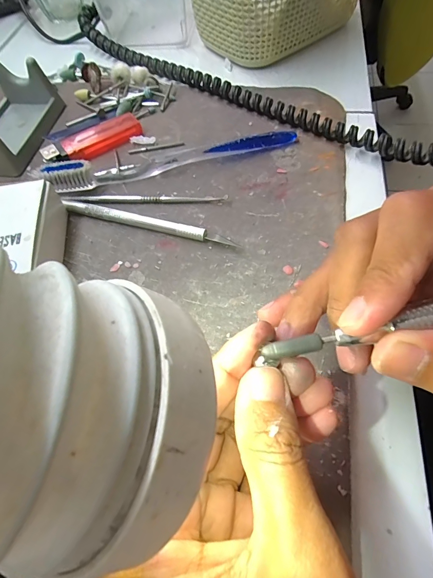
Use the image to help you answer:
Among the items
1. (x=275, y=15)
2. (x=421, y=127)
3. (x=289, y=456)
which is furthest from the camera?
(x=421, y=127)

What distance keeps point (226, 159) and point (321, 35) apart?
0.19 meters

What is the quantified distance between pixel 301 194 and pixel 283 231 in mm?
36

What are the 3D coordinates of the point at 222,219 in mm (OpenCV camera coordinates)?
(4, -46, 230)

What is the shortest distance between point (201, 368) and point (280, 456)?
0.05 m

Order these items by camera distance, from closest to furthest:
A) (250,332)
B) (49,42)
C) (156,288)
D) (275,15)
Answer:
(250,332), (156,288), (275,15), (49,42)

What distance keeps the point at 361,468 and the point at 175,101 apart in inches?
12.10

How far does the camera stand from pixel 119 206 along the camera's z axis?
0.797 feet

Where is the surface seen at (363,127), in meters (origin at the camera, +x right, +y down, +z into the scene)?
(0.127, -0.139, 0.294)

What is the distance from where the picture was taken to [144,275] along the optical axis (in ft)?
0.69

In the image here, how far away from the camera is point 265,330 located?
0.405 ft

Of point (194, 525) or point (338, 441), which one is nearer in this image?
point (194, 525)

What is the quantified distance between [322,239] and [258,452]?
14.8 cm

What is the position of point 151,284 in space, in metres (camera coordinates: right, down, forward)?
(-0.039, -0.003, 0.208)

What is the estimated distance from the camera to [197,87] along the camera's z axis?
1.009ft

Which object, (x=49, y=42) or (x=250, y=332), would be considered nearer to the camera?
(x=250, y=332)

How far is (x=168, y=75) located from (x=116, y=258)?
0.21 m

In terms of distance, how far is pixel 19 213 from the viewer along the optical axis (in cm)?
20.3

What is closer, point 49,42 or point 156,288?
point 156,288

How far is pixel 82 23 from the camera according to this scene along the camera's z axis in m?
0.36

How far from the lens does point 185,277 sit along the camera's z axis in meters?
0.21

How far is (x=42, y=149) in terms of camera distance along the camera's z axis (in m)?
0.27

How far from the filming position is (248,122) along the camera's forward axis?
28.2 cm
